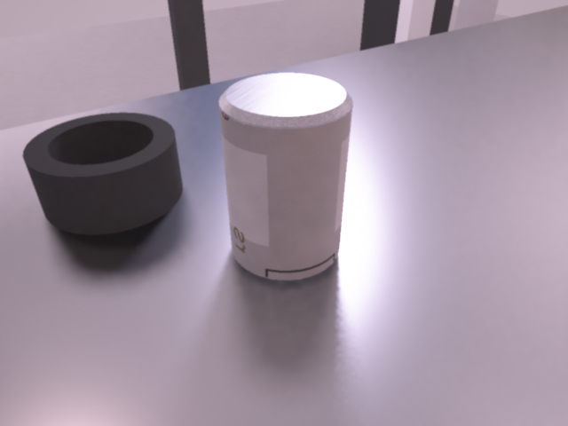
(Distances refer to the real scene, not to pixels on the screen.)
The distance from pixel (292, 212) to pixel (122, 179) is 12.9 cm.
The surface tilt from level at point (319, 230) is 90 degrees.
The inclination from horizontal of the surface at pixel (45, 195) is 89 degrees.
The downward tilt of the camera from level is 35 degrees.
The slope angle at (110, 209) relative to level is 90 degrees.
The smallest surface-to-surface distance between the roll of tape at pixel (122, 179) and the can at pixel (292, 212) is 6.3 cm.
